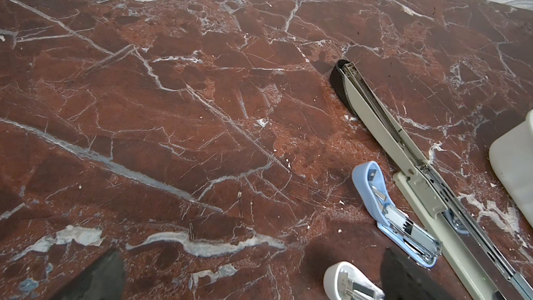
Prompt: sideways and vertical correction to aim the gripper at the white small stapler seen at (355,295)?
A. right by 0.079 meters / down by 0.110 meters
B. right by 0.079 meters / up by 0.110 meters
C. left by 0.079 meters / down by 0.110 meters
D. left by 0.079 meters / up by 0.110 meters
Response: A.

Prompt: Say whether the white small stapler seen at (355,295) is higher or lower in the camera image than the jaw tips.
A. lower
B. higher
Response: A.

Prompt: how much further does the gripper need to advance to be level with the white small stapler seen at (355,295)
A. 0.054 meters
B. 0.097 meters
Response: A.

